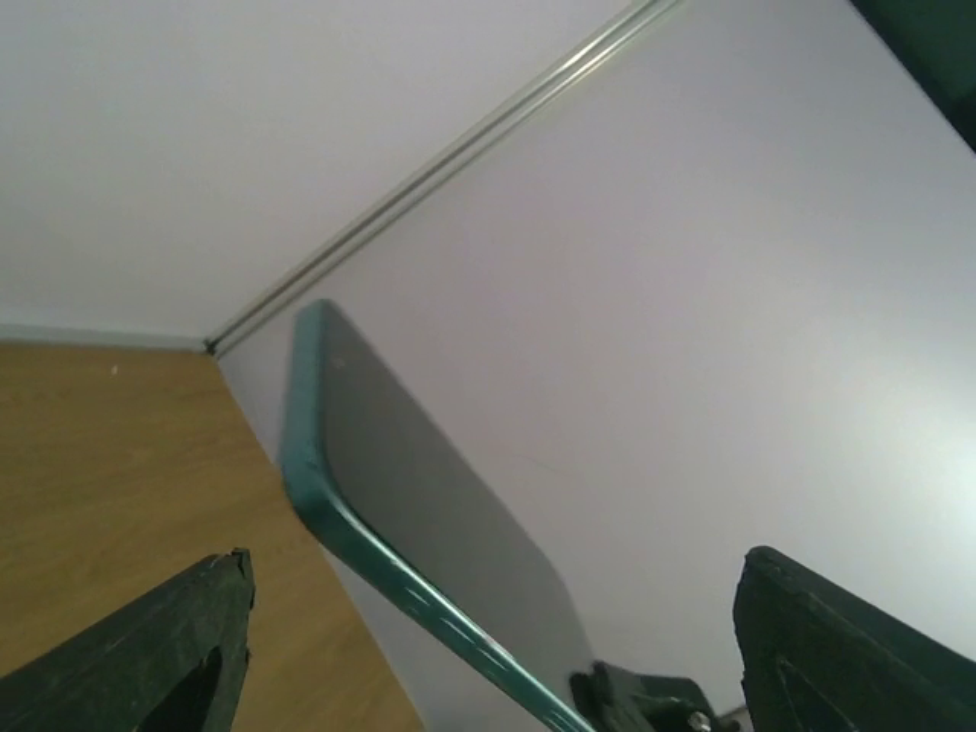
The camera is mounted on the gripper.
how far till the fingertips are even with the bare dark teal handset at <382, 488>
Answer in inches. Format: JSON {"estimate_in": 0.9}
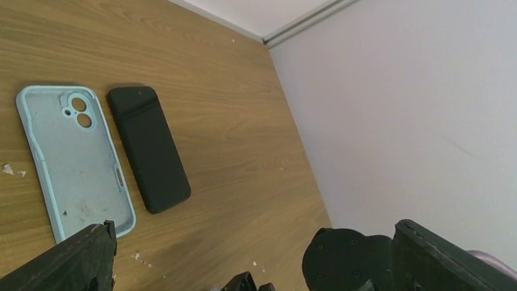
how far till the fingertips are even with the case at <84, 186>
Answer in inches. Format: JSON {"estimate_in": 7.3}
